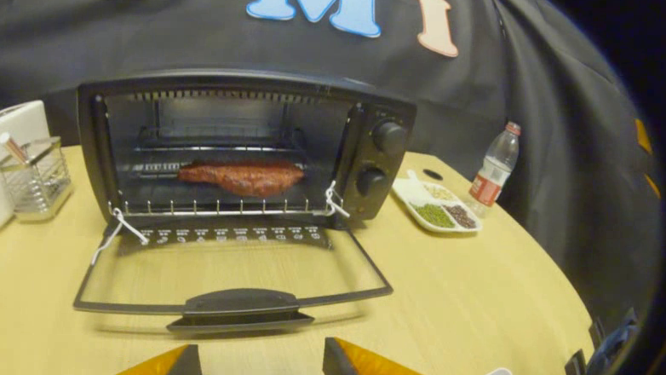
Q1. If you measured from the camera, how much farther would the food at 241,176 be than point 111,309? A rough figure will do. Don't use digits.
A1. One hundred forty-seven millimetres

Q2. How far is point 48,82 away from the food at 241,176? A rough figure will do. Don't use digits.
A2. Five hundred seventy-eight millimetres

Q3. Which is the more distant of point 168,56 and point 36,112?
A3. Point 168,56

Q4. How far are point 168,56 and point 457,338 from each other? A rough figure will do. Don't use digits.
A4. Seven hundred thirty-nine millimetres

Q5. Distance of point 351,106 from the lens? A rough figure will do. Don't use digits.
A5. Two hundred seventy-seven millimetres

Q6. Depth to point 457,338, please. A rough figure will do. Don't use digits.
A6. Two hundred thirty-eight millimetres

